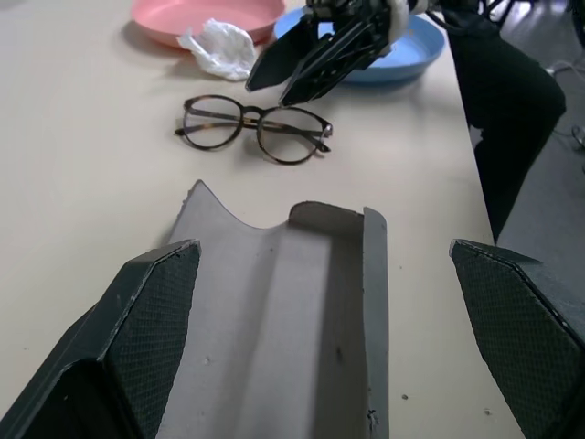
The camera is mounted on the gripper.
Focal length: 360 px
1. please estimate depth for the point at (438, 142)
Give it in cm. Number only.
30.2
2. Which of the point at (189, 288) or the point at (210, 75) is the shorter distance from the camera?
point at (189, 288)
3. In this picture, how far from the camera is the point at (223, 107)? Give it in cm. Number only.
32.4
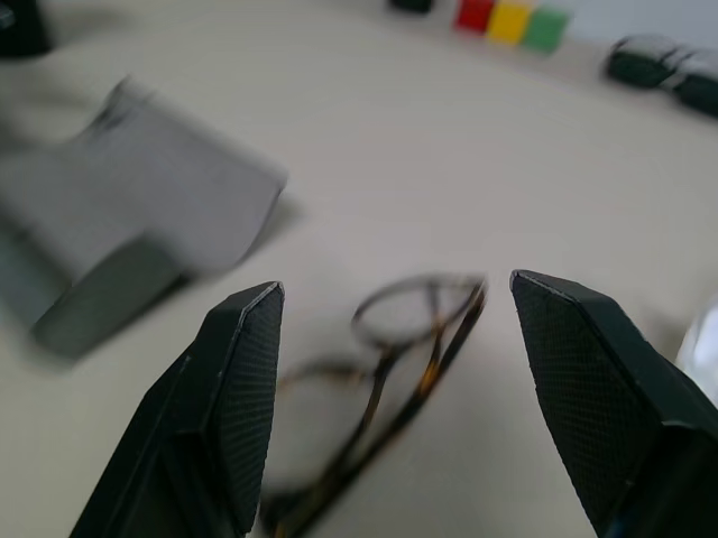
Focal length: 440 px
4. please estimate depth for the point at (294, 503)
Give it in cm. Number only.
13.0
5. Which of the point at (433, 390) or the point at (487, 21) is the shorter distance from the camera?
point at (433, 390)
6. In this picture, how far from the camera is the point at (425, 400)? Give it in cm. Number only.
16.0
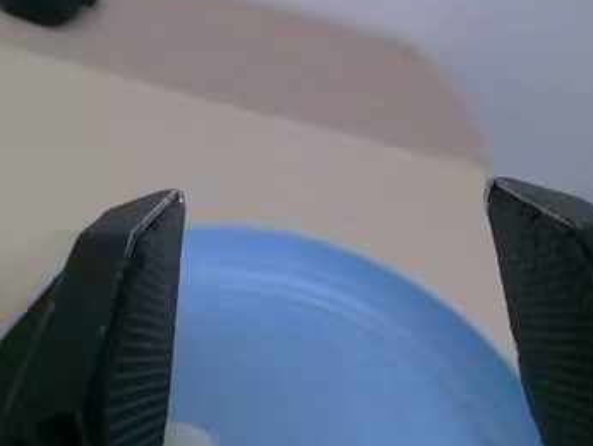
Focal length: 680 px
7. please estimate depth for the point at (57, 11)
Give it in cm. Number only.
43.2
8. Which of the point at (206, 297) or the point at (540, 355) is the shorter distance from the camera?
point at (540, 355)
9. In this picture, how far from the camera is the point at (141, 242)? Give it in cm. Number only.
7.8
